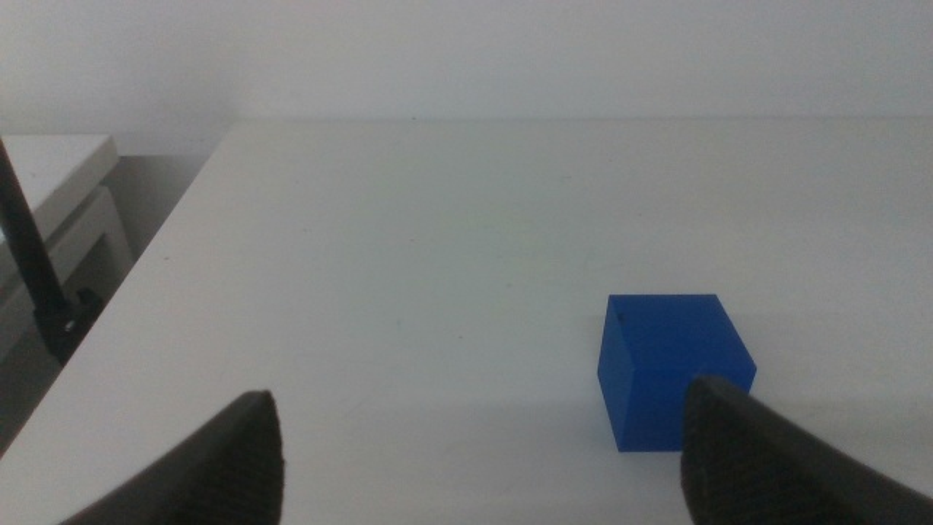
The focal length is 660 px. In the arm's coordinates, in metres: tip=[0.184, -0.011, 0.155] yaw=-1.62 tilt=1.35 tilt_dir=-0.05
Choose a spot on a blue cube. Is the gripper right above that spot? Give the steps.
Blue cube: pixel (674, 371)
Spot straight below the gripper: below the image
Gap right in the image ~ 0.081 m
Gap up in the image ~ 0.115 m
Image right, in the arm's axes = (cos(yaw), sin(yaw)) = (cos(-1.62), sin(-1.62)) = (-0.049, -0.999)
Image up, in the arm's axes = (-sin(yaw), cos(yaw)) = (0.999, -0.049)
Move = gap right * image right + gap up * image up = 0.081 * (-0.049, -0.999) + 0.115 * (0.999, -0.049) = (0.111, -0.087) m
Goal = tip + move = (0.184, -0.011) + (0.111, -0.087) = (0.295, -0.098) m
Length of the move = sqrt(0.111**2 + (-0.087)**2) = 0.141 m
Lined up (within 0.02 m)? 0.141 >= 0.02, so no
